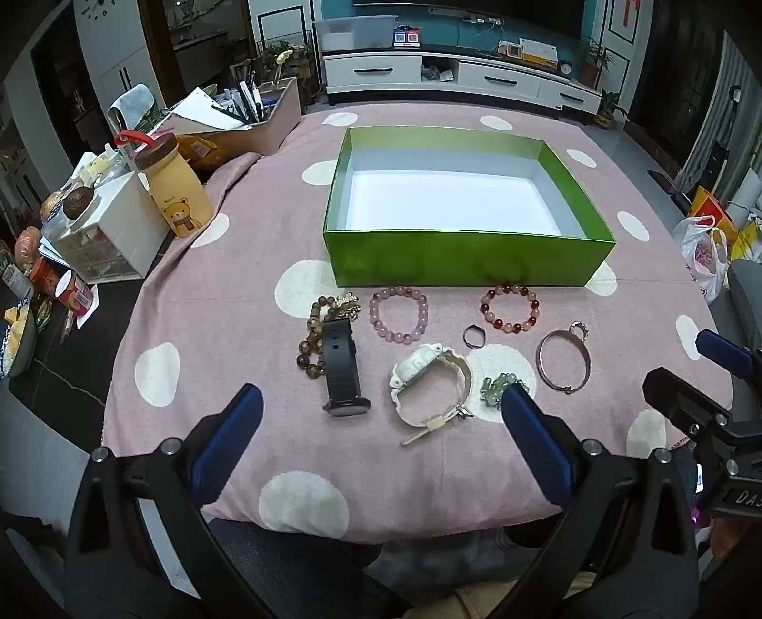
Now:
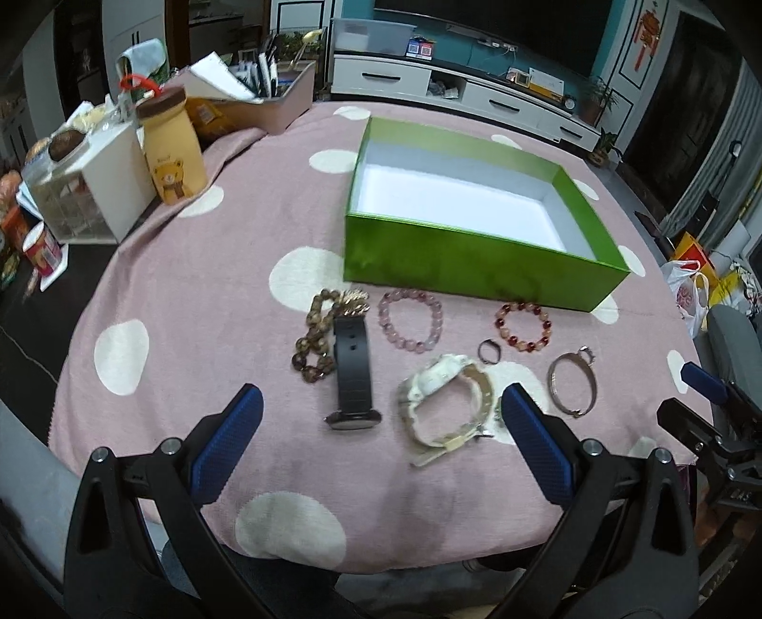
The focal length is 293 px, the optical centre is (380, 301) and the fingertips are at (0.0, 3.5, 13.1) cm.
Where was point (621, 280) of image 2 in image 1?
[610, 253]
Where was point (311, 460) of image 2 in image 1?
[317, 444]
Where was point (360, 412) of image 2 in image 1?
[347, 400]
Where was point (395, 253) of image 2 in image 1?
[381, 256]
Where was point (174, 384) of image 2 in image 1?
[204, 393]
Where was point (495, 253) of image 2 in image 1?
[478, 244]
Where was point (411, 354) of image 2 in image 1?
[399, 346]
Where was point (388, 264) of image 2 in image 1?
[377, 267]
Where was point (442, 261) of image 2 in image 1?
[426, 258]
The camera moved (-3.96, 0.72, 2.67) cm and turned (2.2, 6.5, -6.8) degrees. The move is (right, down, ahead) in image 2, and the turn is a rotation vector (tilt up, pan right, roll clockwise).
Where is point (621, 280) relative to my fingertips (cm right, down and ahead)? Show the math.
Match in image 1: (610, 253)
Lens distortion: too large to triangulate
Estimated depth ≈ 21.8 cm
Right of the camera ≈ 24.0 cm
Down from the camera ≈ -2.1 cm
From the fingertips = (right, down, depth) - fingertips = (24.0, -2.1, 21.8) - (0.0, 3.5, 13.1) = (24.0, -5.6, 8.7) cm
Would the fingertips close on that exact spot? no
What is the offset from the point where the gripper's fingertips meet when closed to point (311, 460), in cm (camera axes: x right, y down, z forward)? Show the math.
Match in image 1: (317, 444)
Lens distortion: large, but it mostly cancels out here
Without the rotation = (317, 444) rotated by (-2.2, -6.5, 6.8) degrees = (261, 453)
Disparity in x = 261 - 311 = -50 px
Pixels from centre = 261 - 380 = -119 px
Depth = (focal length × move right - pixels from centre × move ahead) / disparity = (293 × (-3.96) - (-119) × 2.67) / (-50) = (-1160.28 - (-317.73)) / (-50) = -842.55 / (-50) = 16.9 cm
Right of the camera ≈ -4.5 cm
Down from the camera ≈ 10.5 cm
From the fingertips = (right, down, depth) - fingertips = (-4.5, 10.5, 16.9) - (0.0, 3.5, 13.1) = (-4.5, 7.0, 3.8) cm
Would the fingertips close on that exact spot? no
